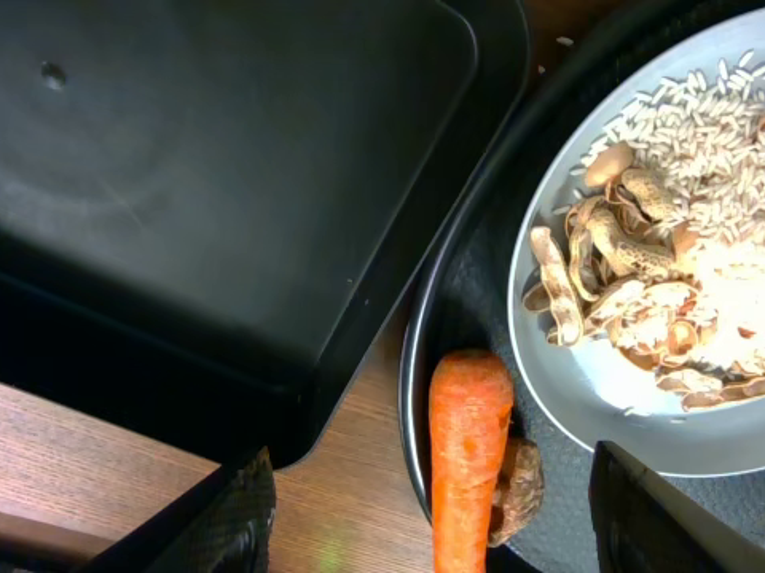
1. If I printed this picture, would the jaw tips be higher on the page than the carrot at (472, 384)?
No
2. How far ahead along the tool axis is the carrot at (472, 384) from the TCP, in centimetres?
About 8.8 cm
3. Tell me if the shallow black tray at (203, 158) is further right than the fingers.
No
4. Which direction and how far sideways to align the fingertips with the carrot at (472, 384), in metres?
Right: 0.014 m
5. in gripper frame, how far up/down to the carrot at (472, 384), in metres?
Down: 0.046 m
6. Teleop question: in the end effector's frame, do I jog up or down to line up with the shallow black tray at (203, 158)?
Up
